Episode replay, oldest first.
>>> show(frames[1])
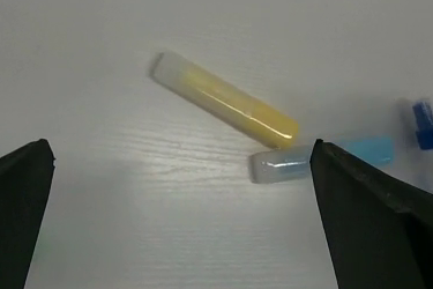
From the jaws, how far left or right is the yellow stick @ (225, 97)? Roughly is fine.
26 mm to the right
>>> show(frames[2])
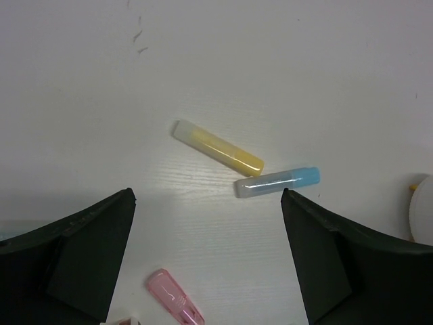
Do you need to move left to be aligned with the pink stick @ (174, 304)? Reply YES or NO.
YES
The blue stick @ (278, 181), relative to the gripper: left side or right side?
right
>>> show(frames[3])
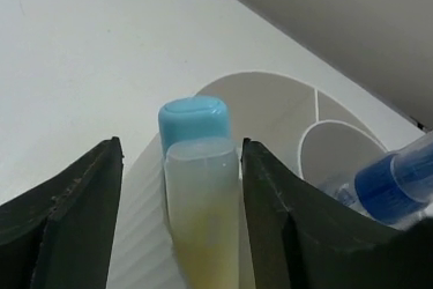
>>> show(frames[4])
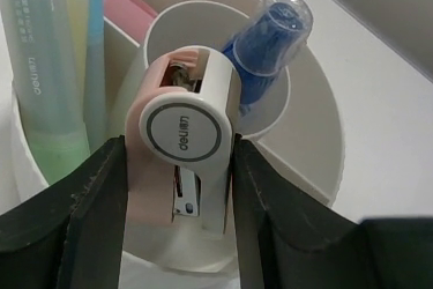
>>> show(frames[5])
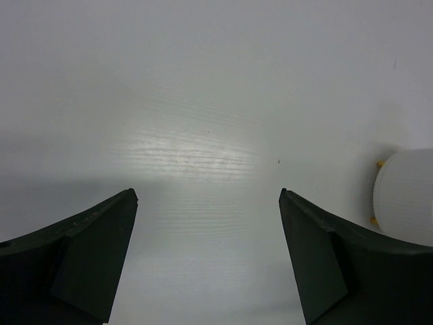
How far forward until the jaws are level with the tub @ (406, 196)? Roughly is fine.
approx. 102 mm
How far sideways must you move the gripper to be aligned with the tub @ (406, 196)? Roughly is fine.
251 mm to the right
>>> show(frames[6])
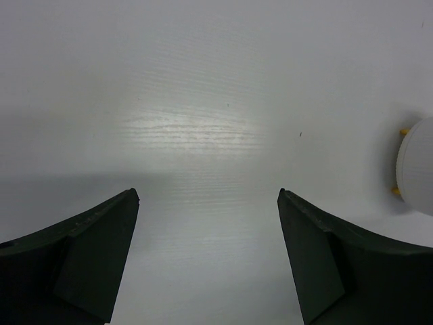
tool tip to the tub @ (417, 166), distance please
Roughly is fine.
approx. 330 mm
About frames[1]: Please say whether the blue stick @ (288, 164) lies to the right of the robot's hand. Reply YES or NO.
YES
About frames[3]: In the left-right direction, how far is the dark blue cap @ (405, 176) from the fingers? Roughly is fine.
78 mm to the right
